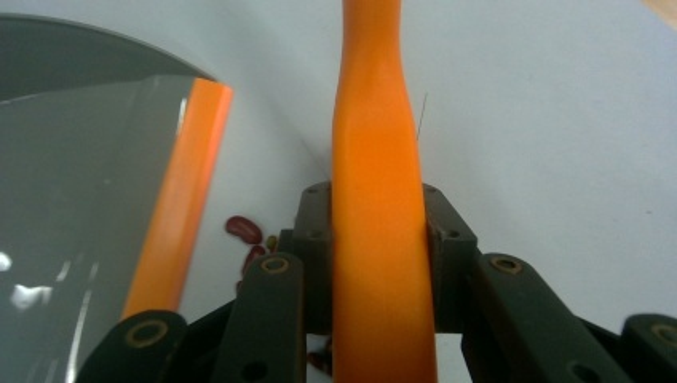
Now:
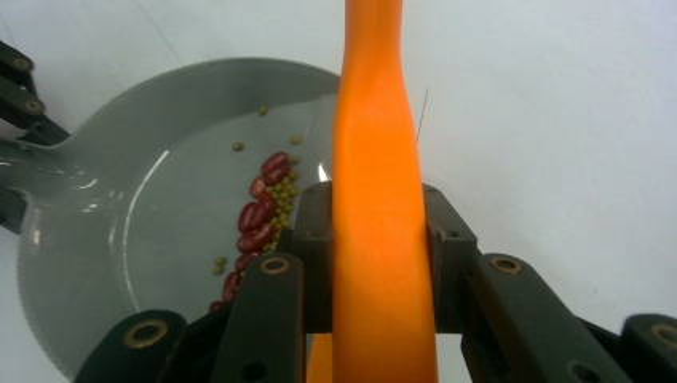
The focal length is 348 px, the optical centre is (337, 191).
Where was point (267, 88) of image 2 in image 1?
[68, 63]
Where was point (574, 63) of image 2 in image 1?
[471, 53]
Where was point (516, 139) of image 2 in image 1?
hidden
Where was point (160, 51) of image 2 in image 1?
out of view
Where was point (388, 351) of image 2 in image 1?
moved
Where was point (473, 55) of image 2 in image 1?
hidden
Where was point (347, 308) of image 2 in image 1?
moved
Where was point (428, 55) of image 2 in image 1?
[300, 28]
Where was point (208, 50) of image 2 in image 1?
out of view
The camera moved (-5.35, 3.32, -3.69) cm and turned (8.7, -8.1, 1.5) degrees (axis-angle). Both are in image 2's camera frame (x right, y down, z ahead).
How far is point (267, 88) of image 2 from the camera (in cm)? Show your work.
Match in image 1: (68, 63)
Lens distortion: small
Corrected for the turn = (68, 63) rotated by (-8.7, 8.1, -1.5) degrees = (145, 134)
Shift in x = 145 - 267 = -122 px
Pixels from centre = 145 - 337 = -192 px
Depth = (focal length * move right - pixels from centre * move ahead) / shift = (348 * (-5.35) - (-192) * (-3.69)) / (-122) = (-1861.8 - 708.48) / (-122) = -2570.28 / (-122) = 21.1 cm
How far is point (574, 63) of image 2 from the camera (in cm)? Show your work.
Match in image 1: (471, 53)
Lens distortion: small
Corrected for the turn = (471, 53) rotated by (-8.7, 8.1, -1.5) degrees = (520, 100)
Shift in x = 520 - 574 = -54 px
Pixels from centre = 520 - 337 = 183 px
Depth = (focal length * move right - pixels from centre * move ahead) / shift = (348 * (-5.35) - 183 * (-3.69)) / (-54) = (-1861.8 - (-675.27)) / (-54) = -1186.53 / (-54) = 22.0 cm
